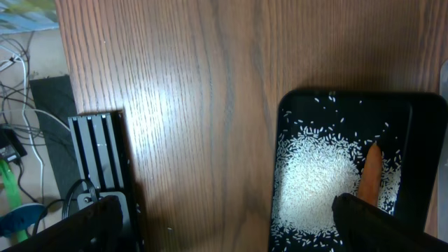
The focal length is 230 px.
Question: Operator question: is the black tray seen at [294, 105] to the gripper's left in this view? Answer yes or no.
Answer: no

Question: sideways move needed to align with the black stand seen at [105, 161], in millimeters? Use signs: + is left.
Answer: 163

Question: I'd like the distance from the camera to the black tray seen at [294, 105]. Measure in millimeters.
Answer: 292

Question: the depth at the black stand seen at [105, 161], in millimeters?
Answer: 307

